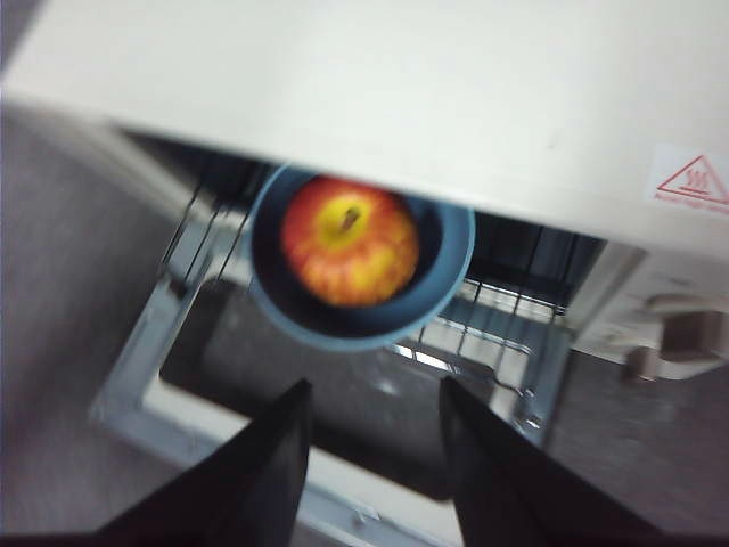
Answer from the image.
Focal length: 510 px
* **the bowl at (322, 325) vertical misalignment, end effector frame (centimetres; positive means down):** 4.7
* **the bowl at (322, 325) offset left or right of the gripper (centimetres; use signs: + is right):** -2.6
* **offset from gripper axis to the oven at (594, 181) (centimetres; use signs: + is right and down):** [6.9, -4.0]
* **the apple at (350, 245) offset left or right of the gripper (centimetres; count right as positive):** -1.2
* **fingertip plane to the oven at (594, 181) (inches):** 2.3
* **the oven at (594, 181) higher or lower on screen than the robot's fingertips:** higher
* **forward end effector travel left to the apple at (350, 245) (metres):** 0.129
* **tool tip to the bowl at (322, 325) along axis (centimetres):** 12.8
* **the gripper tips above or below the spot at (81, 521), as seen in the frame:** above
